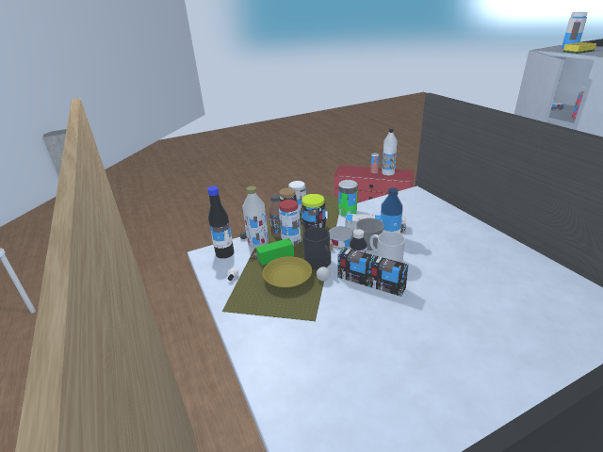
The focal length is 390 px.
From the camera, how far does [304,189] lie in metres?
1.407

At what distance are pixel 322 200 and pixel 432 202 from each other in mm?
469

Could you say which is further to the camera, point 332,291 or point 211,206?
point 211,206

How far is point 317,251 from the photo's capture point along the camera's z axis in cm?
111.0

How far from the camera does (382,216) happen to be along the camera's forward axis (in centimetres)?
119.9

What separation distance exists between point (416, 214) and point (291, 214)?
492 mm

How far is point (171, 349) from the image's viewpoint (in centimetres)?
207.6

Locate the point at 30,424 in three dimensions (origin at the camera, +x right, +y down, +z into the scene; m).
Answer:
(-0.149, 0.109, 0.212)

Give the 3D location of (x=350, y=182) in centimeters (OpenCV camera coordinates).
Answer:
(17.2, -15.5, 136.5)

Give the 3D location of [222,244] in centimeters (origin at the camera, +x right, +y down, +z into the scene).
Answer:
(-24.3, 5.7, 118.9)

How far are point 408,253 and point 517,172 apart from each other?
1.321ft

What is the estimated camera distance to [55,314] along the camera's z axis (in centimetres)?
28.7

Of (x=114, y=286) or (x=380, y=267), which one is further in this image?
(x=380, y=267)

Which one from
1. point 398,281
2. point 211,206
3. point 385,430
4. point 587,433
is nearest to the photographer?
point 587,433

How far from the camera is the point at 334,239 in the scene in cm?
121.9

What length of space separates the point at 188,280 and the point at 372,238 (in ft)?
5.746

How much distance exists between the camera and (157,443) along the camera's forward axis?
21.65 inches

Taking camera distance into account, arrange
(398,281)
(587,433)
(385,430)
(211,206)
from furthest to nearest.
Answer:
(211,206) → (398,281) → (385,430) → (587,433)

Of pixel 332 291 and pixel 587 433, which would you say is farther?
pixel 332 291

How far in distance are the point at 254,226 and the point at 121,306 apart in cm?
65.0

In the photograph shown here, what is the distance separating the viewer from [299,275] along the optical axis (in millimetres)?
1118

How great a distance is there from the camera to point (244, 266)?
1174mm

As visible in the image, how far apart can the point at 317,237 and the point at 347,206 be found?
250 mm
